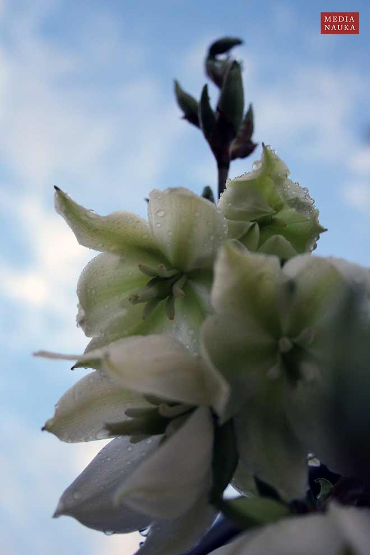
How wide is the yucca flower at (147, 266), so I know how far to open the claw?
6.2 centimetres
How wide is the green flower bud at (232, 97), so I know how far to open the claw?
1.0 centimetres
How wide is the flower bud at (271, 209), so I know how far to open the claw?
3.4 centimetres
